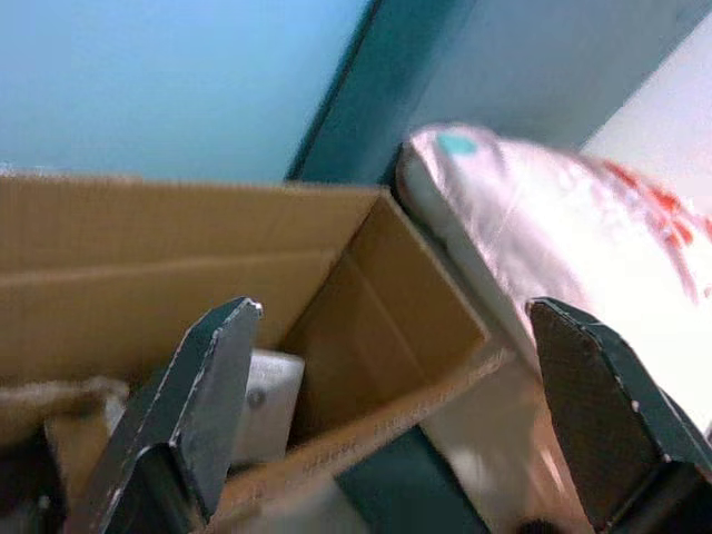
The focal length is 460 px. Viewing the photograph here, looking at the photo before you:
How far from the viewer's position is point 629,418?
0.072 metres

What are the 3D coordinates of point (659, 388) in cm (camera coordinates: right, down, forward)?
(5.0, 2.1, 7.5)

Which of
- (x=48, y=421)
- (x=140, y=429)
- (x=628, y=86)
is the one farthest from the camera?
(x=628, y=86)

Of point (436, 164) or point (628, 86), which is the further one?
point (628, 86)

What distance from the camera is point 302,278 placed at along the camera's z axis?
46.0 centimetres

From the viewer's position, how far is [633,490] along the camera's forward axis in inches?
2.76

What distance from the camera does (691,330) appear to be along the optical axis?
446mm

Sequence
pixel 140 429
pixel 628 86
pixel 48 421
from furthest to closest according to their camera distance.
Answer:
pixel 628 86
pixel 48 421
pixel 140 429

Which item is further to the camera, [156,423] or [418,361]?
[418,361]

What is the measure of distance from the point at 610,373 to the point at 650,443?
0.044 ft

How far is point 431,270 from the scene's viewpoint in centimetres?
40.9

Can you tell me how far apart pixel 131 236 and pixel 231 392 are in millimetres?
239

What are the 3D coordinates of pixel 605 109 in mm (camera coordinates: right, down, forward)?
(454, -288, 837)

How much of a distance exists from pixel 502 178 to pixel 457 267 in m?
0.115

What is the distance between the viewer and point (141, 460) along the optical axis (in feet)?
0.210

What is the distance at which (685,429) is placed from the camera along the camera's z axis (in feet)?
0.224

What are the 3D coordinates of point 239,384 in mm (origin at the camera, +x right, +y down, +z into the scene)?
(-25, 25, 94)

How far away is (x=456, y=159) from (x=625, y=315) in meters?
0.224

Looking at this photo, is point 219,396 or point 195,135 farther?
point 195,135

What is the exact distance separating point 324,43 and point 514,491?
0.503 metres

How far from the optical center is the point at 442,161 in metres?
0.487

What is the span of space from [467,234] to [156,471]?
0.418 meters

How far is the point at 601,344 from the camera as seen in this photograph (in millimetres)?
84
